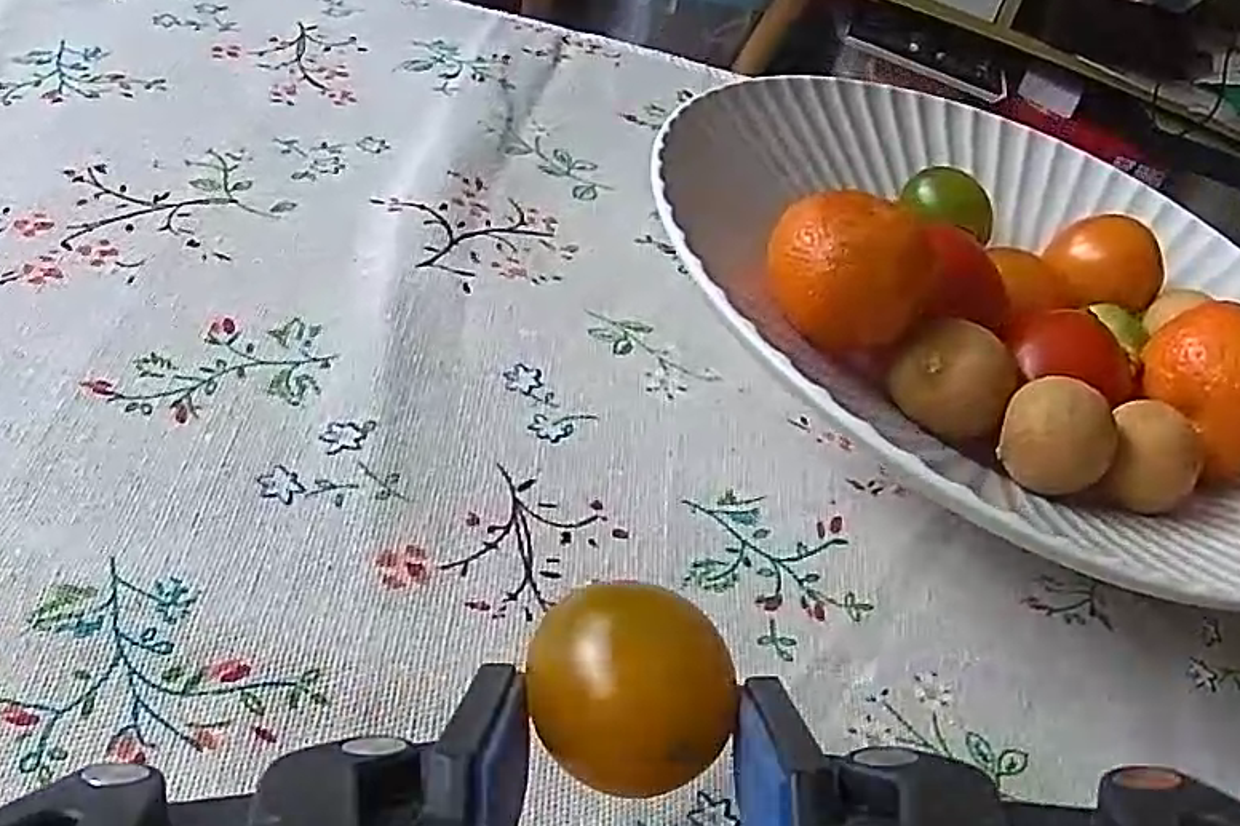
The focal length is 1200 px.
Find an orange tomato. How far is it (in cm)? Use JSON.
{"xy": [633, 687], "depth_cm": 14.2}
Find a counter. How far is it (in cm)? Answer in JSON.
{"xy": [26, 357], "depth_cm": 21.9}
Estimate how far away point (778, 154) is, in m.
0.31
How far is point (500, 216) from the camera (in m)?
0.31
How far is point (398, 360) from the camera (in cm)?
25.0
